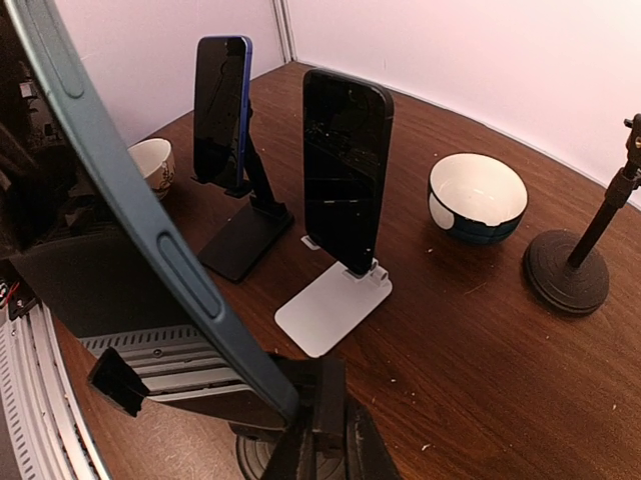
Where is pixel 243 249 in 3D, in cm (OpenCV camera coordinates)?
(-9.4, 1.4, 38.5)

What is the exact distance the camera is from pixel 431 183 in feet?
1.125

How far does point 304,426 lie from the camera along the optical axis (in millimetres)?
73

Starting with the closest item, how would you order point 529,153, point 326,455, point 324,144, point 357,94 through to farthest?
point 326,455 → point 357,94 → point 324,144 → point 529,153

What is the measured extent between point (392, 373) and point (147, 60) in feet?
2.354

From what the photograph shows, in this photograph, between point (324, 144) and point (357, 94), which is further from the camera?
point (324, 144)

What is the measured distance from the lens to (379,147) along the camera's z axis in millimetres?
189

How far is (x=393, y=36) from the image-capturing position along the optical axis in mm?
575

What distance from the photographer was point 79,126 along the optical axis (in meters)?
0.041

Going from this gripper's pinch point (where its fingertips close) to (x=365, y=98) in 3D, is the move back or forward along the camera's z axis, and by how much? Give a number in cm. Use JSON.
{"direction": "forward", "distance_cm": 8.7}

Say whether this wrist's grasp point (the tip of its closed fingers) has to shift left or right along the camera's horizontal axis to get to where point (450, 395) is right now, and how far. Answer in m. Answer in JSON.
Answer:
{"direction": "right", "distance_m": 0.106}

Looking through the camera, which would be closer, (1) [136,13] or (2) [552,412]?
(2) [552,412]

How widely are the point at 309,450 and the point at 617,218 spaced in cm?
51.1

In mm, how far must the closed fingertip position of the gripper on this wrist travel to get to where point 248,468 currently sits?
211

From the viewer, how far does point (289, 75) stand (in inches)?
28.46

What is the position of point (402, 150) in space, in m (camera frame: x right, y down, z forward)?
(0.114, -0.129, 0.485)

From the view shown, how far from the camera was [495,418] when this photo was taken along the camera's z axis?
23.9cm

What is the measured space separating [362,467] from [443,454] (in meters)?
0.229

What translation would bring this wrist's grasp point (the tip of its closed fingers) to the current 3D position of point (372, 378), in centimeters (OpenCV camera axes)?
(3.9, 7.0, 18.8)

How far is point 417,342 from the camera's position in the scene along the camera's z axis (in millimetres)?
297

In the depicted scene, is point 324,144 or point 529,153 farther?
point 529,153

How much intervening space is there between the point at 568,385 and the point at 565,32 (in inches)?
17.95

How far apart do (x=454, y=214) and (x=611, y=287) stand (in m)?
0.223

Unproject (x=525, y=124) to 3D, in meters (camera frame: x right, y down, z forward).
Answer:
(0.334, -0.189, 0.480)

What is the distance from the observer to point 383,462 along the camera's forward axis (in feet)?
0.201

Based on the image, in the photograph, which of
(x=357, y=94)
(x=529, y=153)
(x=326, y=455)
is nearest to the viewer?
(x=326, y=455)

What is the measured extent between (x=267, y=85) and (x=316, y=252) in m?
0.492
